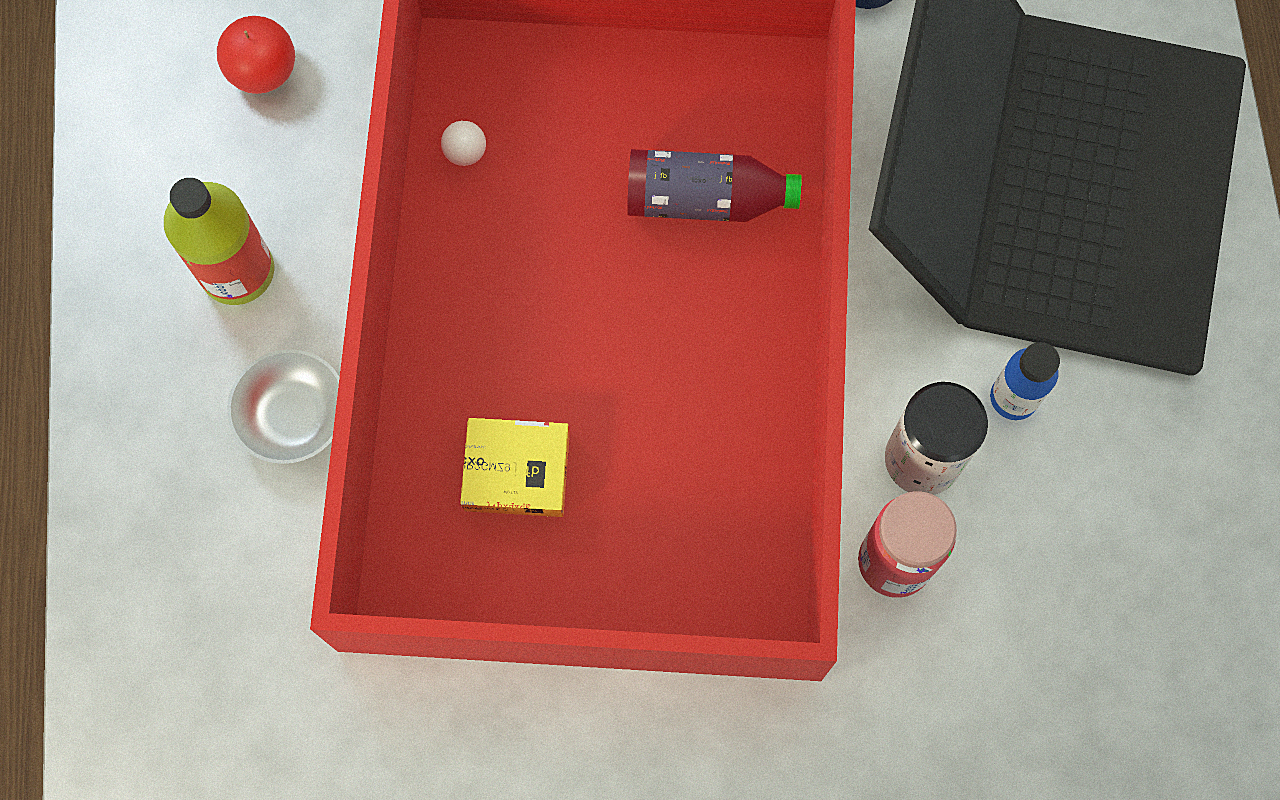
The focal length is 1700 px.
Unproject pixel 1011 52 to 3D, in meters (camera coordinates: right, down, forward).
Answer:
(0.335, -0.314, 1.534)

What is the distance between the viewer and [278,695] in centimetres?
139.6

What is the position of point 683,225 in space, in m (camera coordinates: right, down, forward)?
(0.039, -0.155, 1.509)

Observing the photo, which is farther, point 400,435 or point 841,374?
point 400,435

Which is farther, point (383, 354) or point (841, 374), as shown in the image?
point (383, 354)

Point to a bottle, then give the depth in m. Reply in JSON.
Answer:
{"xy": [1025, 381], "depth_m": 1.381}

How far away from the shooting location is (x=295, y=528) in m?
1.436

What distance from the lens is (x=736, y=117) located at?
1539 mm

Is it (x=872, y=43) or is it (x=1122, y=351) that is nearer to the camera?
(x=1122, y=351)

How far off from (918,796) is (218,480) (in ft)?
2.101

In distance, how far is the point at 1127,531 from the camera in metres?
1.432

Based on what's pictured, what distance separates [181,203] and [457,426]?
0.295 metres

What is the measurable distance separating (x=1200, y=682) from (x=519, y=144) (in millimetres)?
746

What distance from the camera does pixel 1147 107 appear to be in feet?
5.021

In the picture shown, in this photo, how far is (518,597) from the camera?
1415 millimetres

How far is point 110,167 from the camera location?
153.1 cm

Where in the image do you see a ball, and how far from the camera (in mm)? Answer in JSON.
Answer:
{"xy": [463, 143], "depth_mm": 1492}

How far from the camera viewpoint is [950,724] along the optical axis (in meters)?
1.387

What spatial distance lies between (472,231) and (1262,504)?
720 millimetres
